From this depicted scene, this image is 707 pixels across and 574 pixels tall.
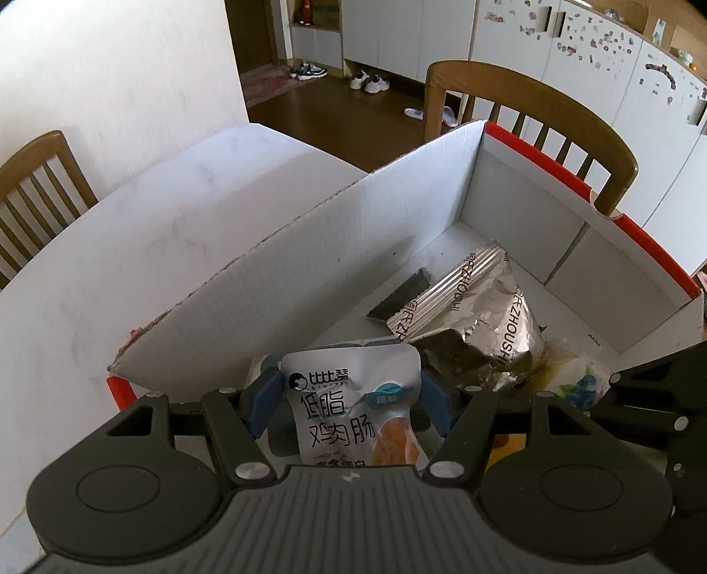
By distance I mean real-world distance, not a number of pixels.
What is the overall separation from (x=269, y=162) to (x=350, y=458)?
322 millimetres

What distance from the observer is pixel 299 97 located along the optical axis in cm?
195.2

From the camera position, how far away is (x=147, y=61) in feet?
2.082

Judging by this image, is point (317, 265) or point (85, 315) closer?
point (317, 265)

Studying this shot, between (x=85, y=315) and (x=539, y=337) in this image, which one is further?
(x=85, y=315)

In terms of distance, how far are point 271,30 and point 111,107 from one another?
2246 mm

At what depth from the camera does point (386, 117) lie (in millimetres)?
1756

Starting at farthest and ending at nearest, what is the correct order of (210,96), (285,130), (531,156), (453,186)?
1. (285,130)
2. (210,96)
3. (453,186)
4. (531,156)

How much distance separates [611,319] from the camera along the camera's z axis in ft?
0.662

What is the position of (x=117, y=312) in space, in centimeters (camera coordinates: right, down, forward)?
(-21.3, 1.6, 24.8)

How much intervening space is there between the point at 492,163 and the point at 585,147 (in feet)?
1.406

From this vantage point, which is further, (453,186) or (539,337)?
(453,186)

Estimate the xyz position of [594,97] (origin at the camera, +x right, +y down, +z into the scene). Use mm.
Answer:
(1108, -901, 985)

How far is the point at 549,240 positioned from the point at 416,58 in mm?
1951

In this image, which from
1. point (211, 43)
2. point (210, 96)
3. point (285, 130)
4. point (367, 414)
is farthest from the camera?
point (285, 130)

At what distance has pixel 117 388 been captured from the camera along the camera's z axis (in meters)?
0.107

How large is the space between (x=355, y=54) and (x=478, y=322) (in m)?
2.407

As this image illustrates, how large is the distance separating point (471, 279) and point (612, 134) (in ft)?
1.715

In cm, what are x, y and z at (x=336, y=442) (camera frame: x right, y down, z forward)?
(-0.6, 6.2, 13.1)

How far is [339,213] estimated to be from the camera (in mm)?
160

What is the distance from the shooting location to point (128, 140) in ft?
2.506

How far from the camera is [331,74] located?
2.148m

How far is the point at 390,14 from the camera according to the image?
4.700 ft
